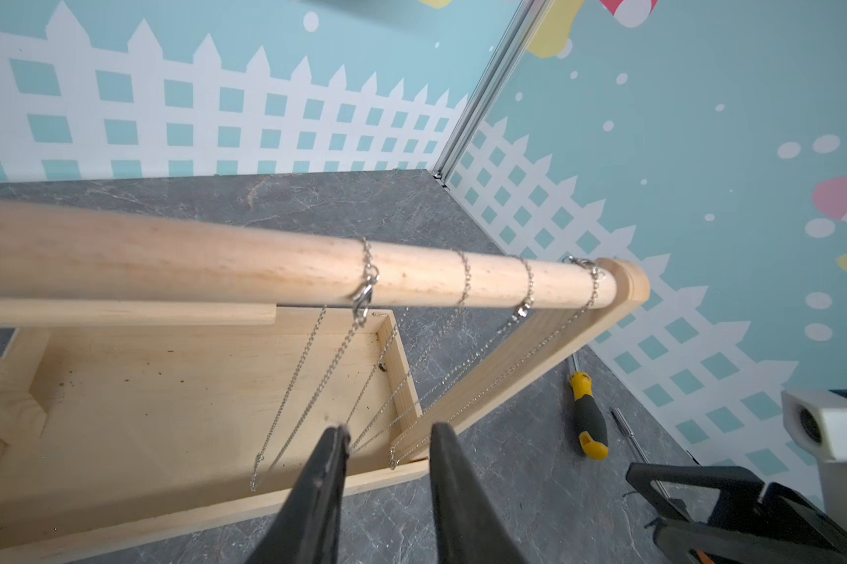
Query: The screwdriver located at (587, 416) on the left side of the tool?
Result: No
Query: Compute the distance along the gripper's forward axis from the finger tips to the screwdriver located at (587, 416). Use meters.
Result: 0.218
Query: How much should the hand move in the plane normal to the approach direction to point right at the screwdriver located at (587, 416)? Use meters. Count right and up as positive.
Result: [0.254, -0.253]
